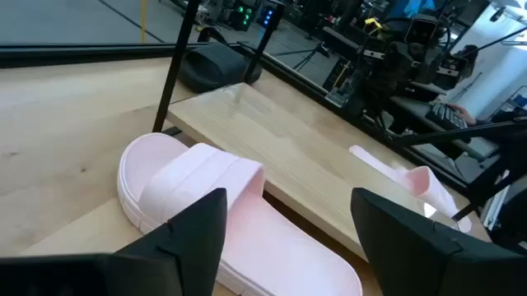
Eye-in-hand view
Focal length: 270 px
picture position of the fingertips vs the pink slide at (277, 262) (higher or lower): Higher.
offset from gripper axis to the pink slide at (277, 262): 0.001 m to the left, then 0.108 m down.
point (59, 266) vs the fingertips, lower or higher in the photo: Lower.
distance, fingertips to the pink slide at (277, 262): 0.134 m.
